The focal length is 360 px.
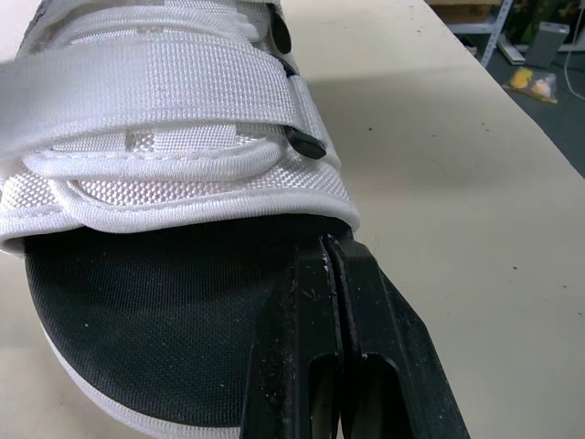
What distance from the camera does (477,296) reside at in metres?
0.12

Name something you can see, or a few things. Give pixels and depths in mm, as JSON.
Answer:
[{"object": "broad white strap", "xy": [155, 82], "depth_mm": 84}]

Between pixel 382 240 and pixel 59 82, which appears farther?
pixel 382 240

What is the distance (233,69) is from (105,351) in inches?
2.91

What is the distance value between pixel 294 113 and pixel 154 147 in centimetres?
3.4

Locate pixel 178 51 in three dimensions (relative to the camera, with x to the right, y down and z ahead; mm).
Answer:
(-29, -41, 87)

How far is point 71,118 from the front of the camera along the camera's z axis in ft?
0.27

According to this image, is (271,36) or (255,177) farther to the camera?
(271,36)

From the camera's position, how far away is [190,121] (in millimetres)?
81

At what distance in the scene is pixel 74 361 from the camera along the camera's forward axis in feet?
0.27

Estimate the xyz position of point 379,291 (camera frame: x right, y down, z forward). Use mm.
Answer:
(16, 13, 67)

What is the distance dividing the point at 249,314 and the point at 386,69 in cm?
17.8

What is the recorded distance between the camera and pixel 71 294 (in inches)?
3.53

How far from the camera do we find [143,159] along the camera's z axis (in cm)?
8.0

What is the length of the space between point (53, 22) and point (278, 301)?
0.10 m

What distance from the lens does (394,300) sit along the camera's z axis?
68mm

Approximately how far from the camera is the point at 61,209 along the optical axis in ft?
0.28

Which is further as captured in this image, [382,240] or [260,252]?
[382,240]
